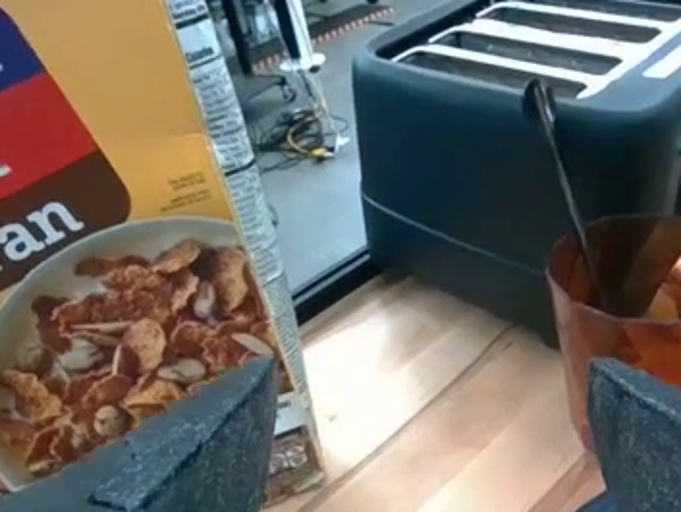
Question: What's the camera depth reading for the point at (409, 408)? Reply in plain English.
Answer: From the viewpoint of this photo, the point at (409, 408) is 39.5 centimeters away.

Question: How much distance separates the camera from the point at (4, 161)? Reply in plain English.
Answer: Looking through the camera, the point at (4, 161) is about 25.4 centimeters away.

Question: Which sits in front relative to the camera, the point at (379, 271) or the point at (599, 199)? Reply in plain English.
Answer: For the point at (379, 271) versus the point at (599, 199), closer to the camera is the point at (599, 199).

Question: Of the two, the point at (600, 306) and the point at (666, 329), which is closest to the camera? Reply in plain English.
Answer: Of the point at (600, 306) and the point at (666, 329), the camera is closer to the point at (666, 329).

Question: Find the distance between the point at (22, 368) and the point at (409, 408). Reply in plain English.
Answer: A straight line from the point at (22, 368) to the point at (409, 408) would be 22.1 centimeters long.

Question: Where along the depth axis is the point at (22, 368), counting from the camera? Reply in plain English.
Answer: Along the camera's viewing axis, the point at (22, 368) is 29.5 centimeters out.

